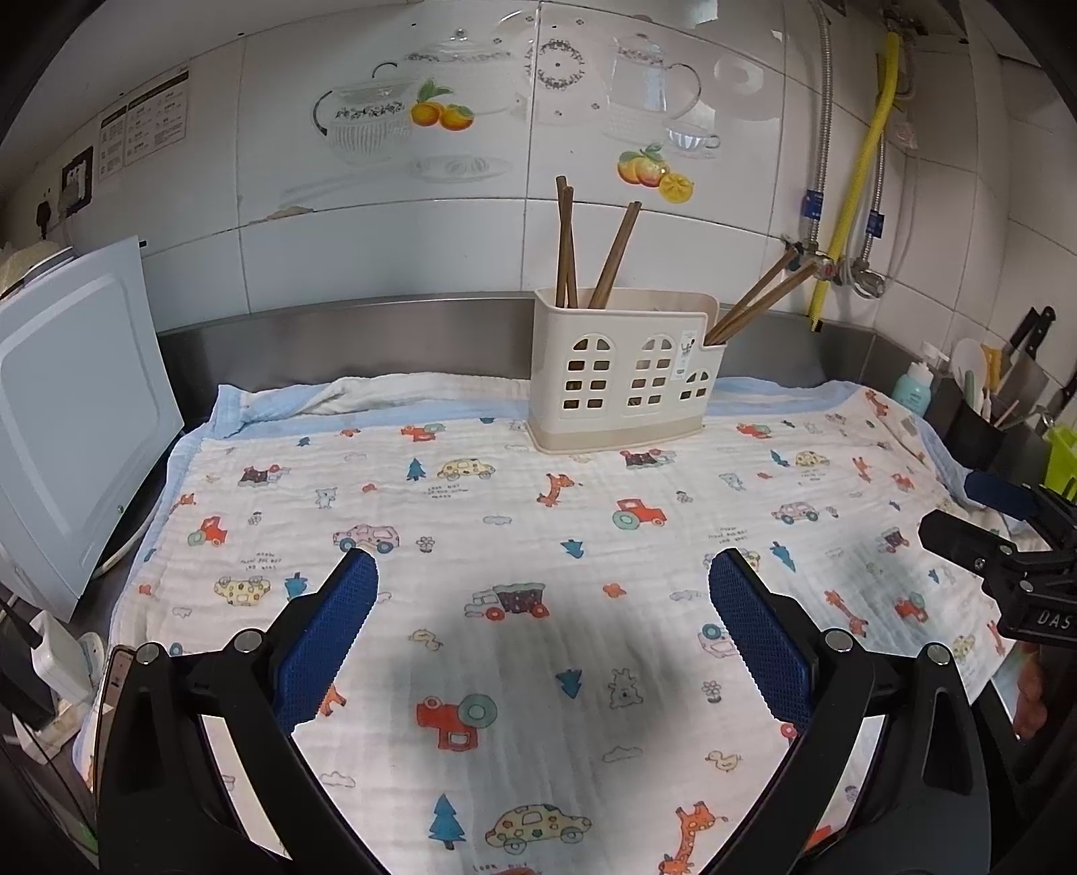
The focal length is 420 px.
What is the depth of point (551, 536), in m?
0.307
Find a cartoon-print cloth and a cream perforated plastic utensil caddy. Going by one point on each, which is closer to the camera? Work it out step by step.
Cartoon-print cloth: at (544, 696), depth ≈ 20.2 cm
Cream perforated plastic utensil caddy: at (622, 375), depth ≈ 36.0 cm
Comparison: 20.2 < 36.0
Closer to the camera: cartoon-print cloth
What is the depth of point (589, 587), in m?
0.270
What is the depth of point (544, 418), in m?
0.379
